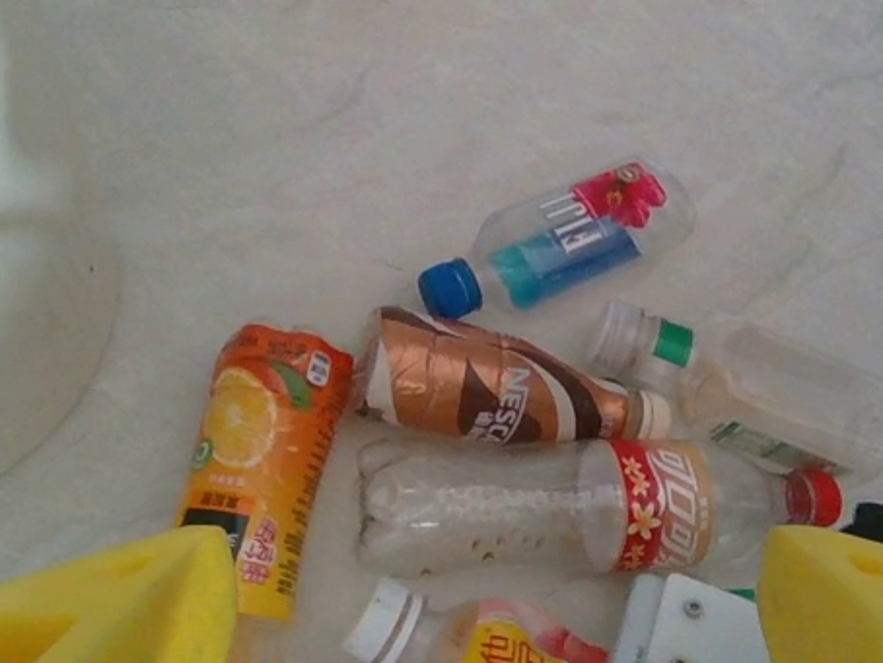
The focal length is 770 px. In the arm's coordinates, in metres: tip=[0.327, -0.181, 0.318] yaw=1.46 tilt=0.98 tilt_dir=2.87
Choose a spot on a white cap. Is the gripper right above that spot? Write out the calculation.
White cap: pixel (378, 640)
Spot straight below the gripper: (341, 661)
Gap right in the image ≈ 0.010 m
Gap up in the image ≈ 0.006 m
Image right, in the arm's axes = (cos(yaw), sin(yaw)) = (cos(1.46), sin(1.46)) = (0.111, 0.994)
Image up, in the arm's axes = (-sin(yaw), cos(yaw)) = (-0.994, 0.111)
Move = gap right × image right + gap up × image up = 0.010 × (0.111, 0.994) + 0.006 × (-0.994, 0.111) = (-0.005, 0.011) m
New position = tip + move = (0.327, -0.181) + (-0.005, 0.011) = (0.322, -0.170) m
Length of the move = √((-0.005)² + 0.011²) = 0.012 m
Lined up (within 0.02 m)? 0.012 < 0.02, so yes
